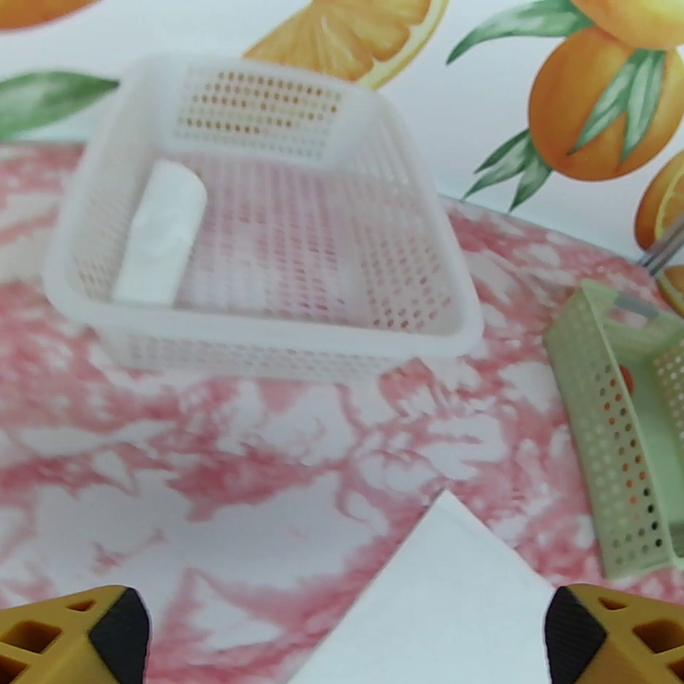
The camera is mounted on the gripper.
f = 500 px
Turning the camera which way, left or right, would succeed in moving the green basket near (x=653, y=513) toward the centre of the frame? right
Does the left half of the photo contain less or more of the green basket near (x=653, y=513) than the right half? less
